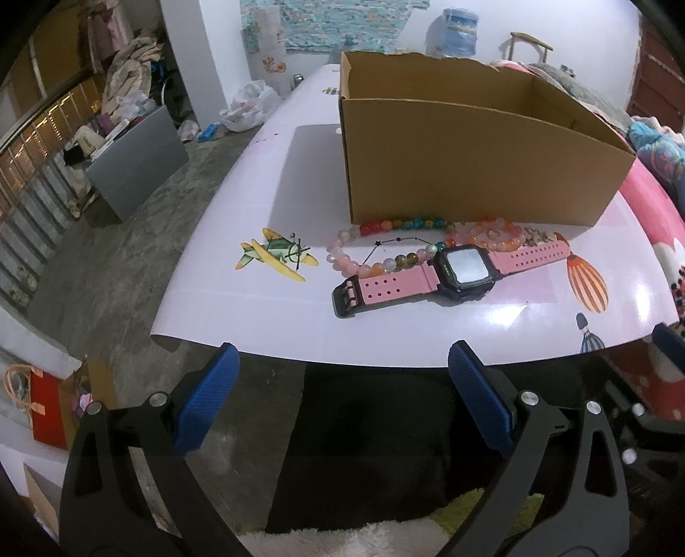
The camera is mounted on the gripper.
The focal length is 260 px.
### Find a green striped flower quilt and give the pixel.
no green striped flower quilt in this image

### Where in the image can you see any box?
(471, 172)

### In this picture, how far from the camera is the spot at pixel (474, 144)? (Unit: mm) No need to be exact.
150 millimetres

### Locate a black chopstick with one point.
not found

